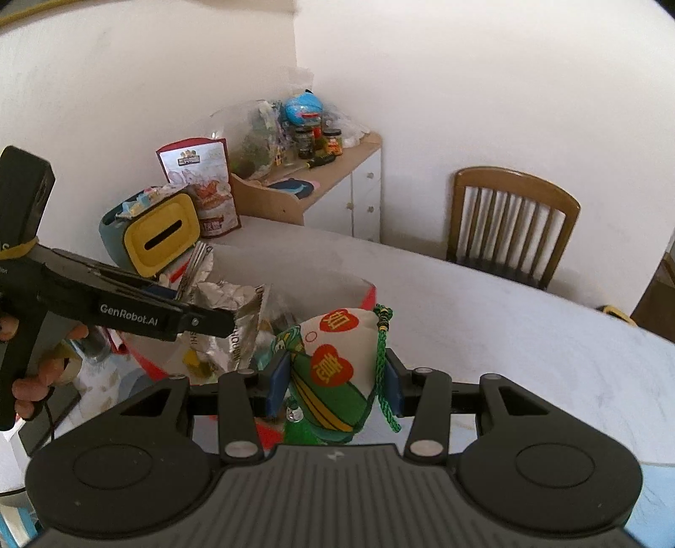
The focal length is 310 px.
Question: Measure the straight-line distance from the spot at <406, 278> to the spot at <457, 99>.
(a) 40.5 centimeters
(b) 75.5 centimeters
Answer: (b) 75.5 centimeters

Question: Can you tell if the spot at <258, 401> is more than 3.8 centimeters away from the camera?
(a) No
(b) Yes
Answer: (b) Yes

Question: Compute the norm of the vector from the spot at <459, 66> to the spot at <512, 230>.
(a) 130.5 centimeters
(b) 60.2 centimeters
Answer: (b) 60.2 centimeters

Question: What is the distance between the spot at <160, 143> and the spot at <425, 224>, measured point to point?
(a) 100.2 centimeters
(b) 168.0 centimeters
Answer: (a) 100.2 centimeters

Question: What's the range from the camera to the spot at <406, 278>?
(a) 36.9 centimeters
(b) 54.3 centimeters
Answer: (b) 54.3 centimeters

